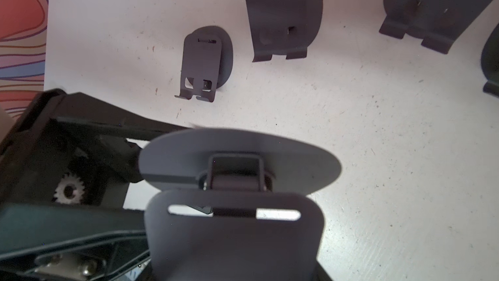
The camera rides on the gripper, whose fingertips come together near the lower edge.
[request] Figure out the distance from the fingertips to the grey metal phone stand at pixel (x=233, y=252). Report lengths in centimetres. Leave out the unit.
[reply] 2.6
